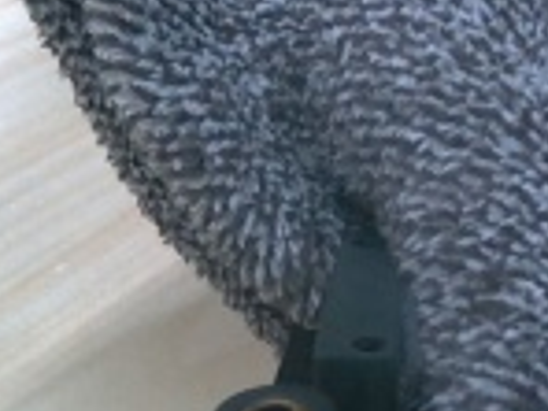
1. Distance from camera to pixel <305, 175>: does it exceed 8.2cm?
yes
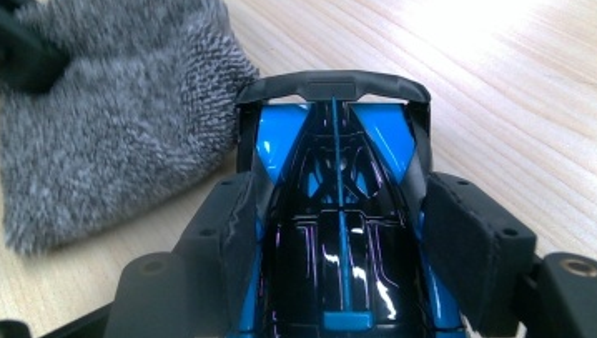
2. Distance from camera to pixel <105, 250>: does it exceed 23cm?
no
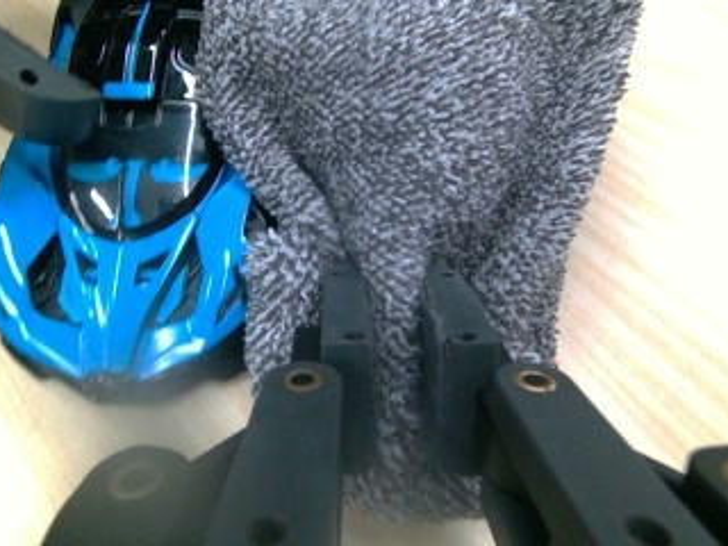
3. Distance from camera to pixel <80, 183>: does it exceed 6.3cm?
yes
